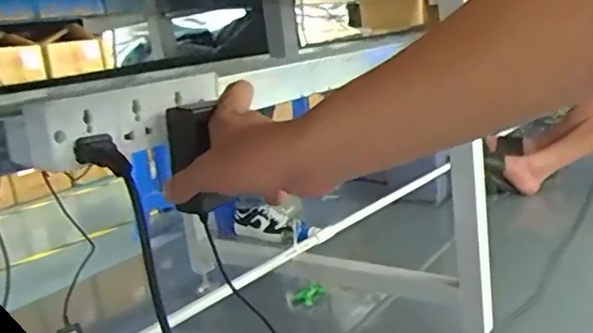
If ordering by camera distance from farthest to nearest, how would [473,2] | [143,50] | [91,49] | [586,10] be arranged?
1. [91,49]
2. [143,50]
3. [473,2]
4. [586,10]

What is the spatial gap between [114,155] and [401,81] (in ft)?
0.640

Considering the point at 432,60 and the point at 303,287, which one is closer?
the point at 432,60

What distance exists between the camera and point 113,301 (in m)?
2.302

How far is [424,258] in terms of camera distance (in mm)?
1790

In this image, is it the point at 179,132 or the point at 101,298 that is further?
the point at 101,298

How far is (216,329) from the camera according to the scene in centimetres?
128.0

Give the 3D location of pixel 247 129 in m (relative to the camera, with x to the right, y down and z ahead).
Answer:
(-0.034, -0.026, 0.397)

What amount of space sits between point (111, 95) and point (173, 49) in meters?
1.389

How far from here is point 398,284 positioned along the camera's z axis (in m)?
1.059

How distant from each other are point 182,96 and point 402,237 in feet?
4.571

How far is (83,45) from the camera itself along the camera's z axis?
8.784ft

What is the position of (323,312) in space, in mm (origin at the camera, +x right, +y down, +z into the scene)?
(62, 340, 1338)

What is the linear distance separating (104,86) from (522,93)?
0.909 m

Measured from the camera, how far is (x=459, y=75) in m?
0.335

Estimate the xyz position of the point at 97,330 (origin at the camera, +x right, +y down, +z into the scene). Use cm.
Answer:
(-41.8, 34.4, 120.4)

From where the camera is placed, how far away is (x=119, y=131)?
1.408 ft

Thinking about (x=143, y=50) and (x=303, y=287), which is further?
(x=143, y=50)

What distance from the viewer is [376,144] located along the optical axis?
35.1 cm

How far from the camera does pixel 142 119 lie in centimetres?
44.4

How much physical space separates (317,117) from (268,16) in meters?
0.925

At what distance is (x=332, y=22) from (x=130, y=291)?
1.429m

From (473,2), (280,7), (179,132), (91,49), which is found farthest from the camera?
(91,49)
